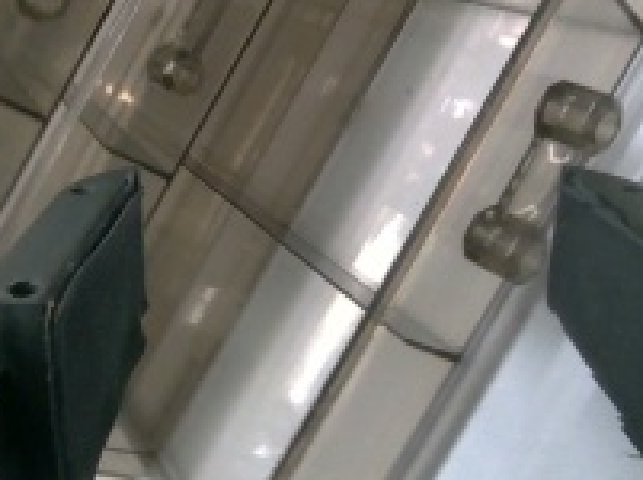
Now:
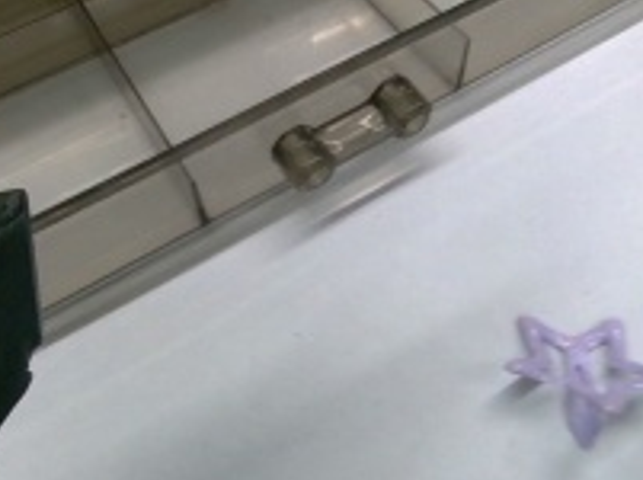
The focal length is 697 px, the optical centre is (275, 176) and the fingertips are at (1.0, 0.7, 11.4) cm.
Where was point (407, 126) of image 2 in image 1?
[597, 136]
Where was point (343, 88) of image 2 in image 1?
[502, 139]
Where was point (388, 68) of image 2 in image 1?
[536, 85]
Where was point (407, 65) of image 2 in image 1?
[562, 54]
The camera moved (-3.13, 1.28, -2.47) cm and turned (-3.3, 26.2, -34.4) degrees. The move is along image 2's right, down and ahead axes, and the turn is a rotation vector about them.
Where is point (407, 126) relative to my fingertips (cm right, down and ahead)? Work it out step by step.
In image 1: (597, 136)
Lens distortion: small
Corrected for the turn = (597, 136) rotated by (3.3, -26.2, 34.4) degrees = (256, 186)
Disparity in x = 256 - 407 = -151 px
Pixels from centre = 256 - 275 = -19 px
Depth = (focal length * move right - pixels from centre * move ahead) / disparity = (697 * (-3.13) - (-19) * (-2.47)) / (-151) = (-2181.61 - 46.93) / (-151) = -2228.54 / (-151) = 14.8 cm
Right of the camera = (x - centre x) * depth / focal length = (407 - 275) * 14.8 / 697 = 2.8 cm
Down from the camera = (y - centre y) * depth / focal length = (126 - 176) * 14.8 / 697 = -1.1 cm
From the fingertips = (right, down, depth) - fingertips = (2.8, -1.1, 14.8) - (1.0, 0.7, 11.4) = (1.8, -1.8, 3.4) cm
Between the fingers? no
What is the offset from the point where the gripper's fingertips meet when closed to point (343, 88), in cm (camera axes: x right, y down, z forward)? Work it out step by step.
In image 1: (502, 139)
Lens distortion: small
Corrected for the turn = (502, 139) rotated by (3.3, -26.2, 34.4) degrees = (187, 140)
Disparity in x = 187 - 343 = -156 px
Pixels from centre = 187 - 275 = -88 px
Depth = (focal length * move right - pixels from centre * move ahead) / disparity = (697 * (-3.13) - (-88) * (-2.47)) / (-156) = (-2181.61 - 217.36) / (-156) = -2398.97 / (-156) = 15.4 cm
Right of the camera = (x - centre x) * depth / focal length = (343 - 275) * 15.4 / 697 = 1.5 cm
Down from the camera = (y - centre y) * depth / focal length = (88 - 176) * 15.4 / 697 = -1.9 cm
From the fingertips = (right, down, depth) - fingertips = (1.5, -1.9, 15.4) - (1.0, 0.7, 11.4) = (0.5, -2.6, 4.0) cm
Between the fingers? no
